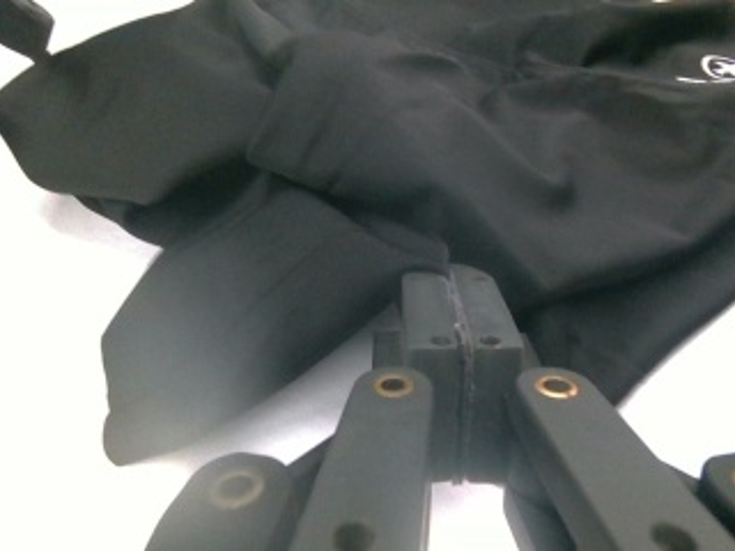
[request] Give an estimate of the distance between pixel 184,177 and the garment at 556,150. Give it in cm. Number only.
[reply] 13.5
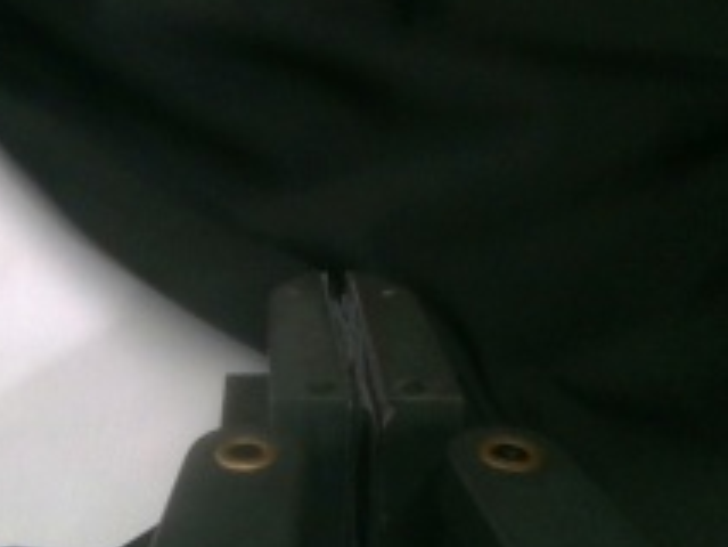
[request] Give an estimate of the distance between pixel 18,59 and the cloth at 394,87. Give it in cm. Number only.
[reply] 6.0
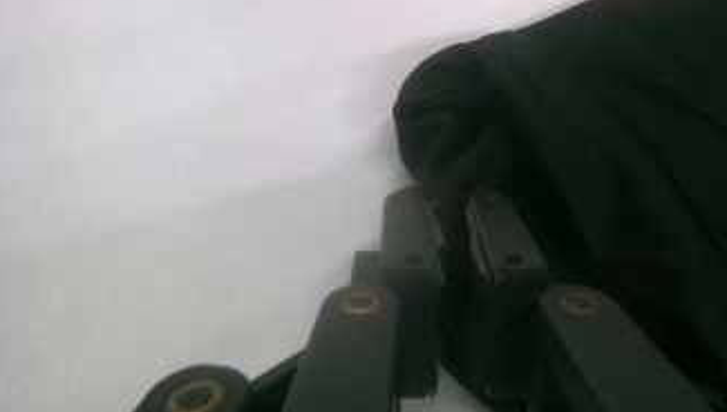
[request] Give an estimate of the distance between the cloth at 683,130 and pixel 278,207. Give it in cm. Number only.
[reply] 13.5
